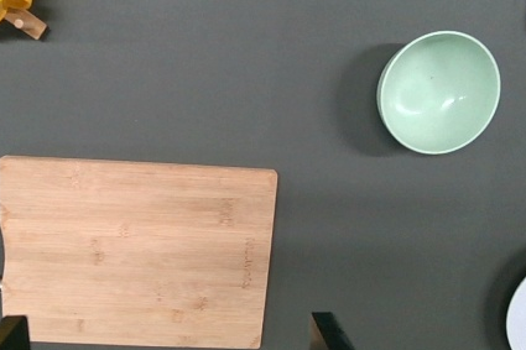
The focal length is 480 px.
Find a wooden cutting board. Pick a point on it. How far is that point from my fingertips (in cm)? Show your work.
Where the fingertips would meet: at (171, 344), depth ≈ 16.4 cm
Wooden cutting board: at (133, 254), depth ≈ 59.4 cm
Forward = object depth - fingertip depth = 59.4 - 16.4 = 43.0 cm
Right of the fingertips ≈ -7.5 cm
Down from the fingertips ≈ 5.0 cm
Straight-line distance = √(forward² + right² + down²) = √(43.0² + (-7.5)² + 5.0²) = 43.9 cm
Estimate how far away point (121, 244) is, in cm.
59.1
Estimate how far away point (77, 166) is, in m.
0.569
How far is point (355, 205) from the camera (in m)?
0.604
